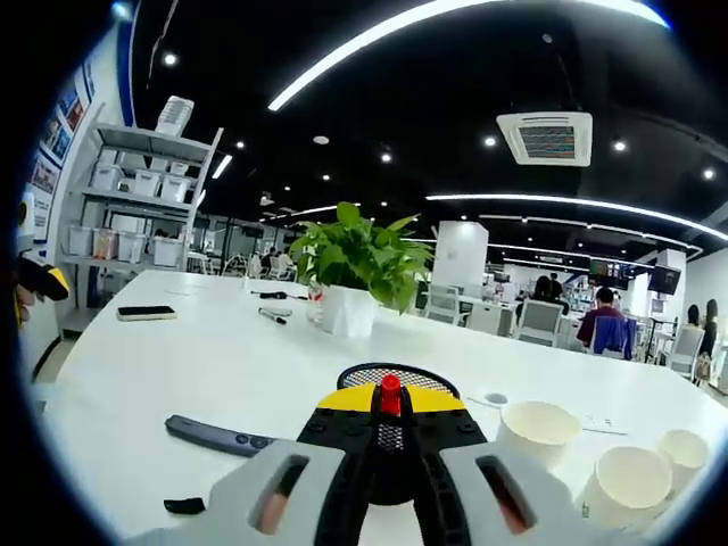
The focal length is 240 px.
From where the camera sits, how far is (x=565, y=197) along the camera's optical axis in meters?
2.959

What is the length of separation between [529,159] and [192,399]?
315.7 centimetres

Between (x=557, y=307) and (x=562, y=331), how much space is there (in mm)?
459

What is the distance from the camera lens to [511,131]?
178.4 cm

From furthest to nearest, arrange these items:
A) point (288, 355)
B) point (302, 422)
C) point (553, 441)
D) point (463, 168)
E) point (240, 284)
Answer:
1. point (463, 168)
2. point (240, 284)
3. point (288, 355)
4. point (302, 422)
5. point (553, 441)

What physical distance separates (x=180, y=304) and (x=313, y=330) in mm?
426

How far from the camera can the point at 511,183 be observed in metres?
3.391

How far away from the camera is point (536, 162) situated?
6.997 ft

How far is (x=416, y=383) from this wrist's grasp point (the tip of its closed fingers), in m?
0.064

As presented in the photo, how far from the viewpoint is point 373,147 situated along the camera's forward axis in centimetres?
322.7

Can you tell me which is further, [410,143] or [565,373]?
[410,143]

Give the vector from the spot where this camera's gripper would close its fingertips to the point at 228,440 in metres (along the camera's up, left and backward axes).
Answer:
(-0.088, 0.145, -0.013)

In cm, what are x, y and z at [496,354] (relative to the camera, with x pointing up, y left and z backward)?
(-22.5, -33.7, -61.6)

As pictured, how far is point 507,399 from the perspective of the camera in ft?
1.071

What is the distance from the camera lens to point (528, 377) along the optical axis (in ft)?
1.422

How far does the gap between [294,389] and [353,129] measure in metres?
3.339

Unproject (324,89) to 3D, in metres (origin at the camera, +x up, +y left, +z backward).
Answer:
(2.102, 0.628, -2.008)

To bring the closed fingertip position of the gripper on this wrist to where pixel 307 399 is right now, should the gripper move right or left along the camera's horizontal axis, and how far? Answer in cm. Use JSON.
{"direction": "left", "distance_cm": 10.7}

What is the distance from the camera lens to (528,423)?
0.132 metres

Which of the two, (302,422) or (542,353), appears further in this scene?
(542,353)

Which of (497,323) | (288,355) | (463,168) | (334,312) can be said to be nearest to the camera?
(288,355)

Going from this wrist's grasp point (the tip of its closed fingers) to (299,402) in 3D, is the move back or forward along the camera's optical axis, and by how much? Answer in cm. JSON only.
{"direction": "forward", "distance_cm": 13.5}

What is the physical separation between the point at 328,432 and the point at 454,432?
4.1 cm

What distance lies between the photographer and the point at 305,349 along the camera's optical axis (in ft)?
1.498

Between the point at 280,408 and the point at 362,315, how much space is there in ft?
1.245

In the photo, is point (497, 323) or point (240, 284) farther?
point (497, 323)

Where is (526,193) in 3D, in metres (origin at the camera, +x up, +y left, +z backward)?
(1.439, -2.499, -3.400)
